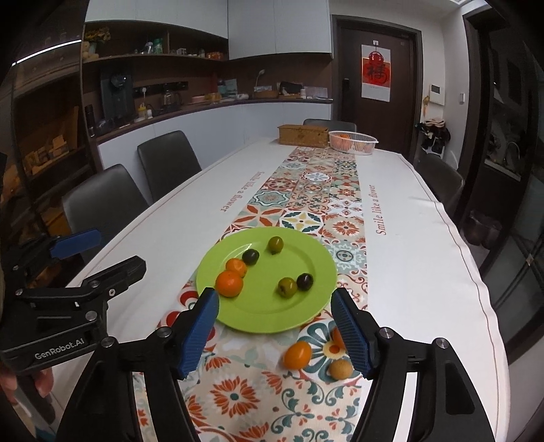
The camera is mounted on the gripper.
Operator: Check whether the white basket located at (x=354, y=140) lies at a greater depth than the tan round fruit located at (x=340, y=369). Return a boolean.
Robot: True
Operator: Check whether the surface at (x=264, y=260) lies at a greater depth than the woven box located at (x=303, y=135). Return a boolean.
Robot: False
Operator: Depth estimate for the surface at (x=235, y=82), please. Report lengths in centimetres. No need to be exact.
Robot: 192 centimetres.
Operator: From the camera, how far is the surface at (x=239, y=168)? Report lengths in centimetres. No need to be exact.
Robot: 77 centimetres.
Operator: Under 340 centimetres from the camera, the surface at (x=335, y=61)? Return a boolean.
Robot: True
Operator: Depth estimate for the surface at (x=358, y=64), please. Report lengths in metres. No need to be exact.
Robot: 1.59 metres.
